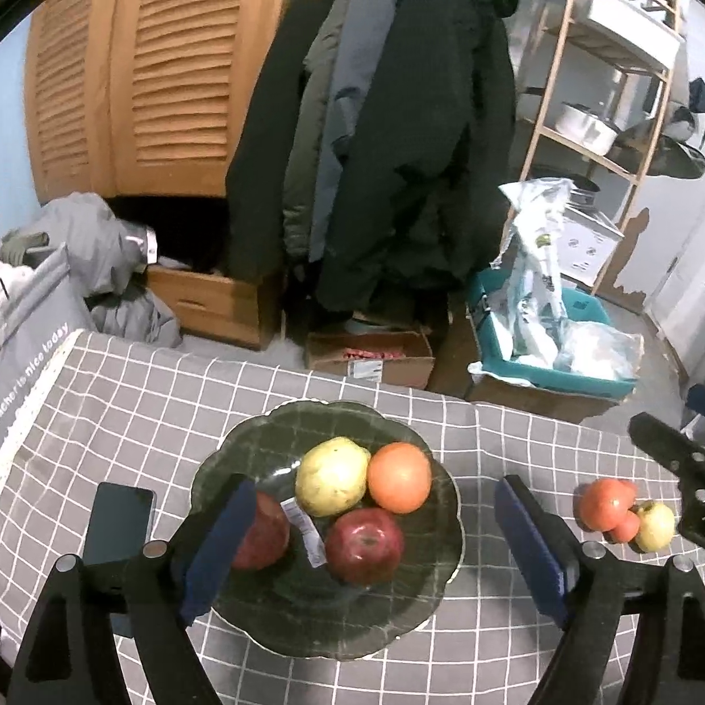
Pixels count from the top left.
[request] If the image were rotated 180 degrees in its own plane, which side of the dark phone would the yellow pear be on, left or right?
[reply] Left
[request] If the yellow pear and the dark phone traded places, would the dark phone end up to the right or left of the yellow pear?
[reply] Right
